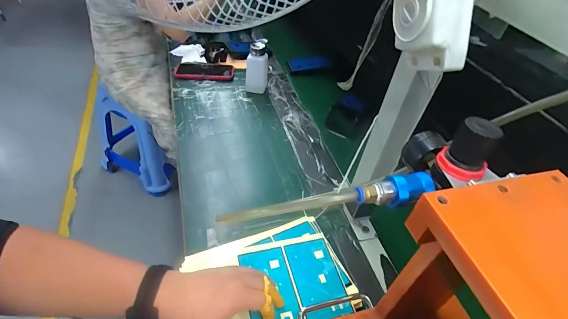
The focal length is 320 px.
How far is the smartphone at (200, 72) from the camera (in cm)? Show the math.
Edge pixels: (174, 70), (234, 72)
True size across the view ≈ 17.1 cm
Size in the image = sqrt((234 - 174)^2 + (72 - 70)^2) = 60 px
Distance from the camera = focal length * true size / size in the image = 320 * 17.1 / 60 = 91.2 cm
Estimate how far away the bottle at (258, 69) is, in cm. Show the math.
Edge pixels: (258, 39), (256, 93)
True size across the view ≈ 14.3 cm
Size in the image = sqrt((258 - 256)^2 + (93 - 39)^2) = 54 px
Distance from the camera = focal length * true size / size in the image = 320 * 14.3 / 54 = 84.7 cm
